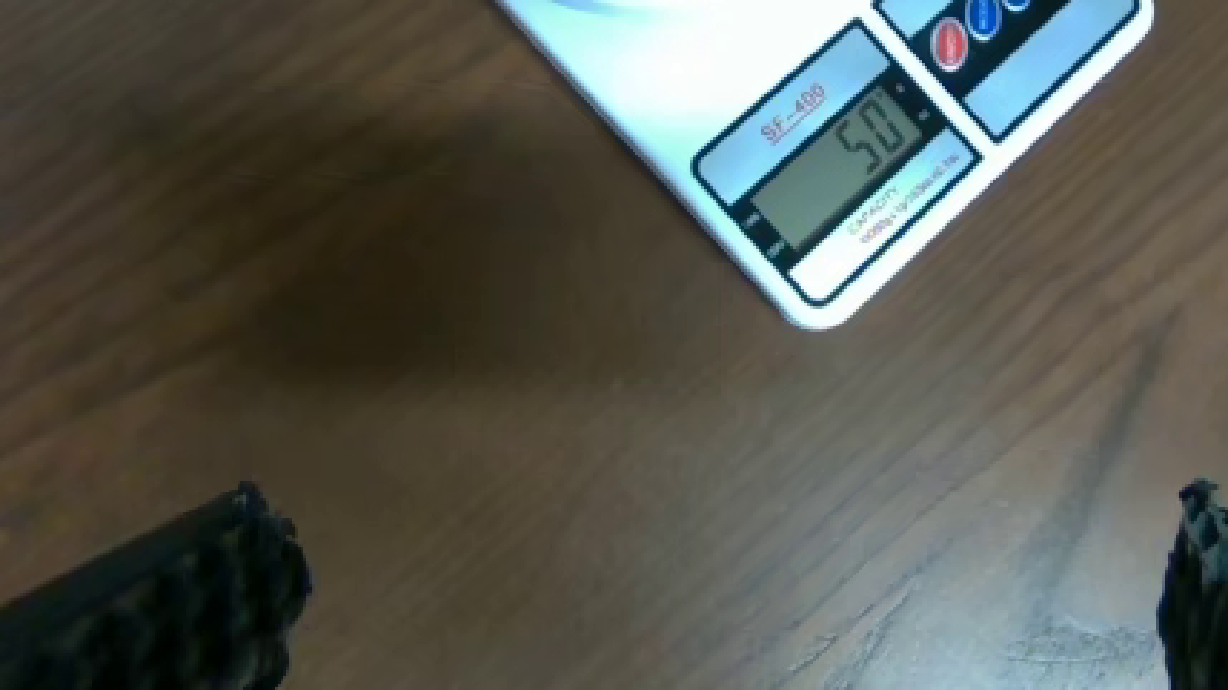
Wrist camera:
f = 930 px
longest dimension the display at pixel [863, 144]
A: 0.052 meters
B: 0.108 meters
A: 0.052 meters
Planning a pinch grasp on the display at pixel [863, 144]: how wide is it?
0.020 meters
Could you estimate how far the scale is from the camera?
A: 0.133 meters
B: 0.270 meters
B: 0.270 meters
